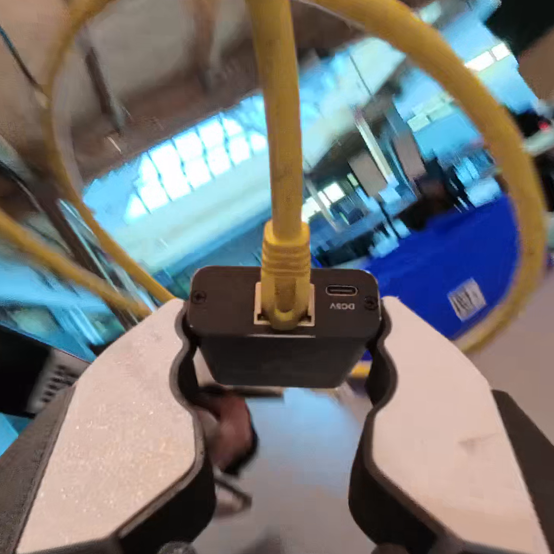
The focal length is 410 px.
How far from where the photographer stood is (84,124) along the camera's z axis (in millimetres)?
5221

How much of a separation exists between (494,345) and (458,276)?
9.7cm

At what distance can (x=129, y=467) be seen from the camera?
2.73 inches

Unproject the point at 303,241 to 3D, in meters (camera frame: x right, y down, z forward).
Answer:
(0.006, -0.007, 0.095)

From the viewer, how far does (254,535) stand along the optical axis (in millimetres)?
313

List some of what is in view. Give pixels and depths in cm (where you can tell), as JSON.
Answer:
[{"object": "yellow ethernet cord", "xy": [278, 134]}, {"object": "small black switch", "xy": [281, 356], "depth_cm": 12.0}]

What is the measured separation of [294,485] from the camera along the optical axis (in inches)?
13.83

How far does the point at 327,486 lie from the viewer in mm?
324

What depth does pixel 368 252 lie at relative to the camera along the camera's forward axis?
14.833 ft

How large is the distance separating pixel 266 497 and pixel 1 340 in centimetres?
26.2

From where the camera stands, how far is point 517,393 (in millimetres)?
303

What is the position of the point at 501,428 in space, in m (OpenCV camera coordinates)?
(0.044, 0.030, 0.077)

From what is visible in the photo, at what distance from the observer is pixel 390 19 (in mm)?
77
